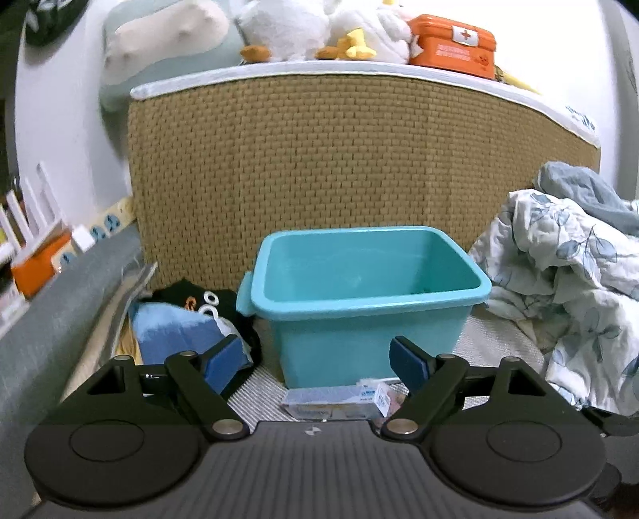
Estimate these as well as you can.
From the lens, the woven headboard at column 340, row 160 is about 47.5 centimetres away.
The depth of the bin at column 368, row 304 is 27.1 centimetres.
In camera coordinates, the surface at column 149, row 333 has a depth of 33.9 centimetres.
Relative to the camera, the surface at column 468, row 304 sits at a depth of 27.6 centimetres.
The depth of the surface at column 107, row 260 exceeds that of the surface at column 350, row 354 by 6.3 centimetres.
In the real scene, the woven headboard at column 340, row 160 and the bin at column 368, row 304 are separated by 29.4 centimetres, point to point.
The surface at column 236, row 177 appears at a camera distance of 46.3 centimetres.
